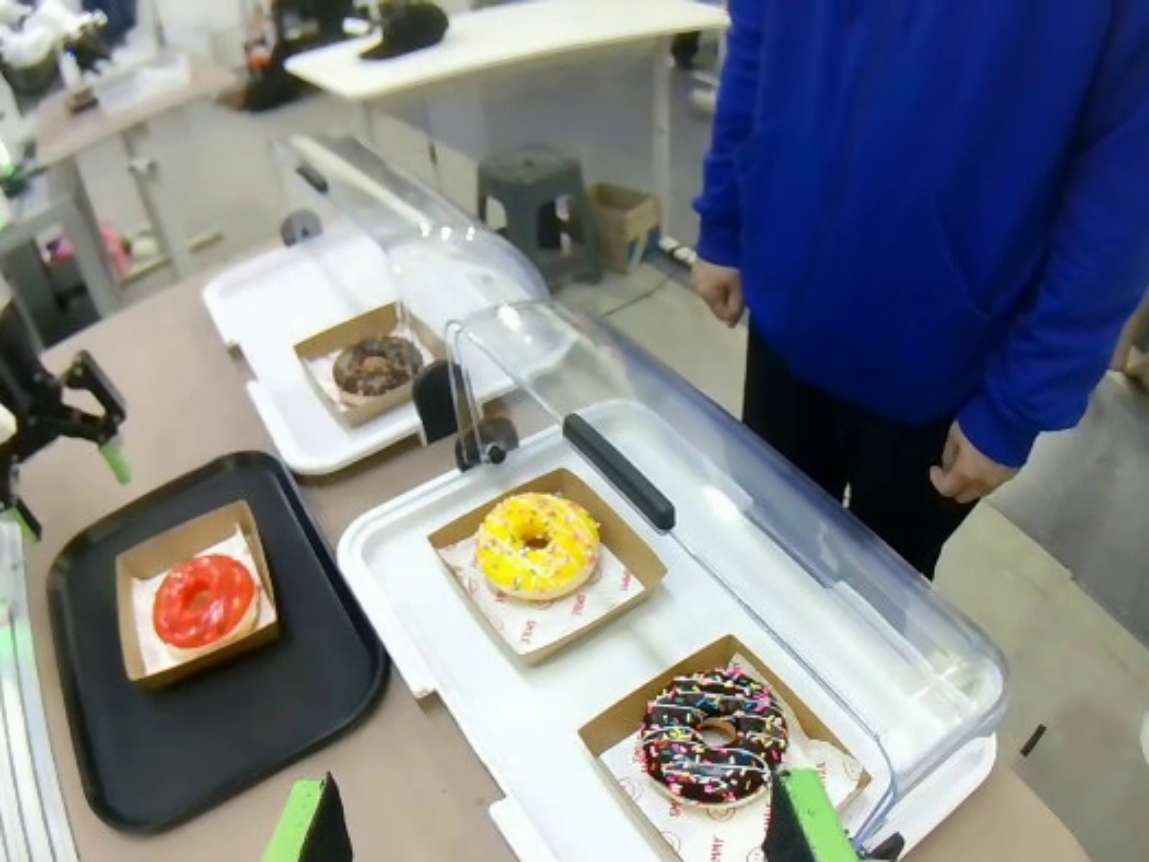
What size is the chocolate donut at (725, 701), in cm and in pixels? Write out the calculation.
Actual span ≈ 9.0 cm
Opposite edges: (644, 752), (784, 724)
Apparent span = √((784 − 644)² + (752 − 724)²) = 143 px
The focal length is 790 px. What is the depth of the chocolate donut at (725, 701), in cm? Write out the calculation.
Depth = focal length × actual span ÷ apparent span = 790 × 9.0 ÷ 143 = 49.7 cm
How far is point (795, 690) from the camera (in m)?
0.524
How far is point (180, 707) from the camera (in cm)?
54.4
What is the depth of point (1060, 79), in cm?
40.8
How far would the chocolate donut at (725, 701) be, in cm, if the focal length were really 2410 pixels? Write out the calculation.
Depth = focal length × actual span ÷ apparent span = 2410 × 9.0 ÷ 143 = 151.7 cm
